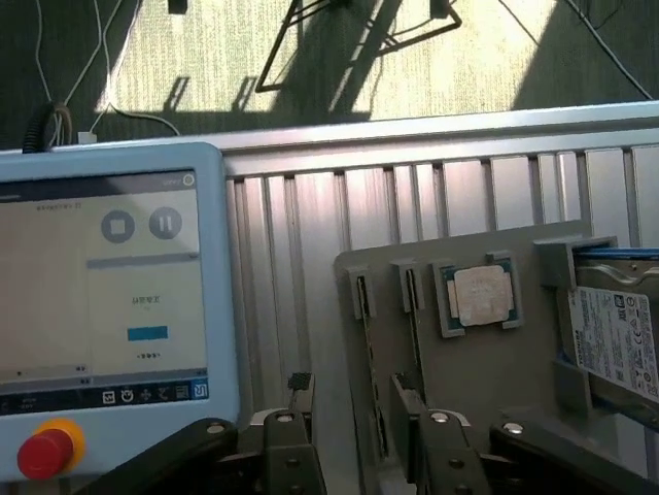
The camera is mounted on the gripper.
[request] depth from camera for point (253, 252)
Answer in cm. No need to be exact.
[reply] 32 centimetres
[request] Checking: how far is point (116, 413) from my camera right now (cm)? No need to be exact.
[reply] 28 centimetres
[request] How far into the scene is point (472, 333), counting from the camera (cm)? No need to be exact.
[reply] 32 centimetres
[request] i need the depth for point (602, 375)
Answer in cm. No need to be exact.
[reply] 27 centimetres
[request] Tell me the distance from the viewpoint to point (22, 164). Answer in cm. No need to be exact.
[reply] 28 centimetres
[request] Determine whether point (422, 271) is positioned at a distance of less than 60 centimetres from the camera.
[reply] yep
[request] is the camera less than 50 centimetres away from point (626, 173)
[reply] yep
